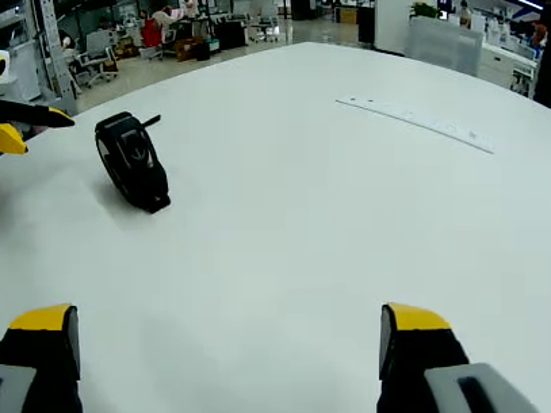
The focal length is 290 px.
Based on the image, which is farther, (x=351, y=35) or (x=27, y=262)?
(x=351, y=35)

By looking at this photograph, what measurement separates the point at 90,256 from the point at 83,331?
7.9cm

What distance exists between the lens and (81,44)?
13.209 feet

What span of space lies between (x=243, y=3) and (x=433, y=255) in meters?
6.228

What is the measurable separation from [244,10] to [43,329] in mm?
6304

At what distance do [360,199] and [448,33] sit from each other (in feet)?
5.062

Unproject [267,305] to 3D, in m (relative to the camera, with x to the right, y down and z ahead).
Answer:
(-0.004, 0.070, 0.194)

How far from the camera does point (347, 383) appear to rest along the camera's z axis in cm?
14.8

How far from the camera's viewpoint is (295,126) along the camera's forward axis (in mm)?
406

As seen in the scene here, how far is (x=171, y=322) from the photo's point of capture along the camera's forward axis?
7.03 inches

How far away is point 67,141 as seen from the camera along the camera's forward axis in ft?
1.330

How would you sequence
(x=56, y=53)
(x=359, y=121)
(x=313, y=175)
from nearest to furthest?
(x=313, y=175), (x=359, y=121), (x=56, y=53)

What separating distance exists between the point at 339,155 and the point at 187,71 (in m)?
3.880

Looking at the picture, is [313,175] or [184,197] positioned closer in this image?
[184,197]

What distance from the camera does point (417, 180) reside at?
0.988ft

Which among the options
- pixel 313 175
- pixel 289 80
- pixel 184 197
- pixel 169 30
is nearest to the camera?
pixel 184 197

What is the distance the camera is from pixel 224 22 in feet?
13.981

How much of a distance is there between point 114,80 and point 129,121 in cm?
437.7

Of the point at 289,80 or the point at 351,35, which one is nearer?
the point at 289,80

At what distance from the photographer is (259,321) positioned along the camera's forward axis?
0.184 m

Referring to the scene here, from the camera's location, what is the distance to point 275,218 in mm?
261

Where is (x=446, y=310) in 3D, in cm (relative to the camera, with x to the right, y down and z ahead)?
(13.1, 8.1, 17.9)

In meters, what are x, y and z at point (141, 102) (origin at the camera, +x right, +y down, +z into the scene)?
(-0.283, -0.221, 0.532)
